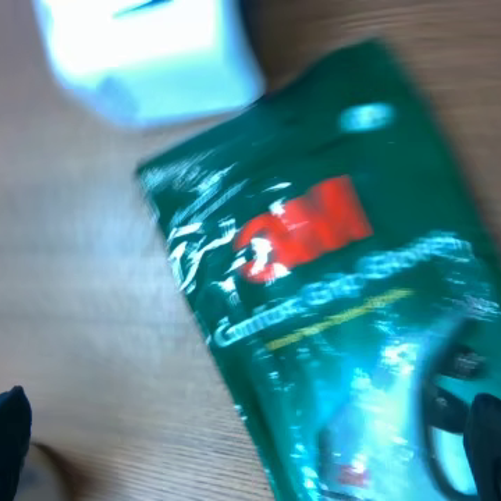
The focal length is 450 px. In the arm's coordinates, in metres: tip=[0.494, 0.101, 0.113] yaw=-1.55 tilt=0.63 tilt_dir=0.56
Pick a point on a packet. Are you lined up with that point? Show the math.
Packet: at (365, 320)
Going straight down, the gripper lands at: (332, 356)
Offset right in the image ≈ 0.014 m
Offset up in the image ≈ 0.015 m
Image right, in the arm's axes = (cos(yaw), sin(yaw)) = (cos(-1.55), sin(-1.55)) = (0.021, -1.000)
Image up, in the arm's axes = (-sin(yaw), cos(yaw)) = (1.000, 0.021)
Move = offset right × image right + offset up × image up = 0.014 × (0.021, -1.000) + 0.015 × (1.000, 0.021) = (0.015, -0.014) m
Goal = tip + move = (0.494, 0.101) + (0.015, -0.014) = (0.509, 0.087) m
Distance to move = √(0.015² + (-0.014)²) = 0.021 m
Lined up (within 0.02 m)? 0.021 ≥ 0.02, so no
